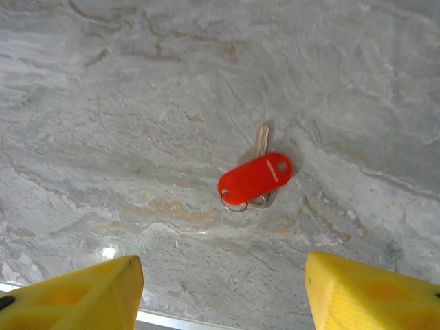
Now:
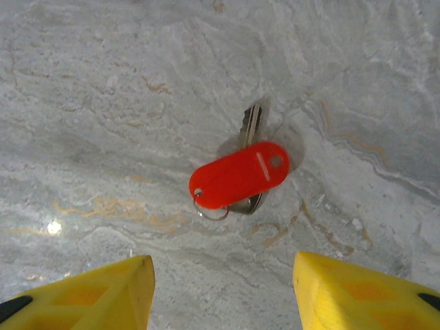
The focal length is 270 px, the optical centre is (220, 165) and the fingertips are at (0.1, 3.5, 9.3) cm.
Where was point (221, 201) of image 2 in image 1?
[241, 199]
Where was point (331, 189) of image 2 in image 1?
[327, 186]
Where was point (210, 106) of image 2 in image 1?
[231, 128]
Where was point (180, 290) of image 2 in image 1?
[214, 273]
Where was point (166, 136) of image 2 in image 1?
[201, 152]
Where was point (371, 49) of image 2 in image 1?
[346, 79]
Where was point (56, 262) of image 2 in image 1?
[123, 251]
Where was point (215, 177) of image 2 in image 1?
[236, 181]
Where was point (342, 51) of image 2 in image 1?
[325, 82]
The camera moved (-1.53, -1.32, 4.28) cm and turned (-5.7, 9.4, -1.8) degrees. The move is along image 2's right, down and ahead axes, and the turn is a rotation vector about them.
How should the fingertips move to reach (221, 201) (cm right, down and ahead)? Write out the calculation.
In image 1: (241, 199)
Lens distortion: small
With the camera's turn undone = (241, 199) rotated by (5.7, -9.4, 1.8) degrees = (196, 172)
Parallax in y = 172 - 201 = -29 px
Pixels from centre = 172 - 165 = 7 px
Depth = (focal length × move down - pixels from centre × move ahead) / parallax = (270 × (-1.32) - 7 × 4.28) / (-29) = (-356.4 - 29.96) / (-29) = -386.36 / (-29) = 13.3 cm
Right of the camera = (x - centre x) × depth / focal length = (221 - 220) × 13.3 / 270 = 0.0 cm
Down from the camera = (y - centre y) × depth / focal length = (201 - 165) × 13.3 / 270 = 1.8 cm
Offset = (right, down, depth) - fingertips = (0.0, 1.8, 13.3) - (0.1, 3.5, 9.3) = (-0.1, -1.7, 4.0) cm
Between the fingers? no
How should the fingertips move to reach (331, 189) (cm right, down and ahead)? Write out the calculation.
In image 1: (327, 186)
Lens distortion: small
With the camera's turn undone = (327, 186) rotated by (5.7, -9.4, 1.8) degrees = (278, 161)
Parallax in x = 278 - 331 = -53 px
Pixels from centre = 278 - 220 = 58 px
Depth = (focal length × move right - pixels from centre × move ahead) / parallax = (270 × (-1.53) - 58 × 4.28) / (-53) = (-413.1 - 248.24) / (-53) = -661.34 / (-53) = 12.5 cm
Right of the camera = (x - centre x) × depth / focal length = (331 - 220) × 12.5 / 270 = 5.1 cm
Down from the camera = (y - centre y) × depth / focal length = (189 - 165) × 12.5 / 270 = 1.1 cm
Offset = (right, down, depth) - fingertips = (5.1, 1.1, 12.5) - (0.1, 3.5, 9.3) = (5.0, -2.4, 3.2) cm
Between the fingers? no
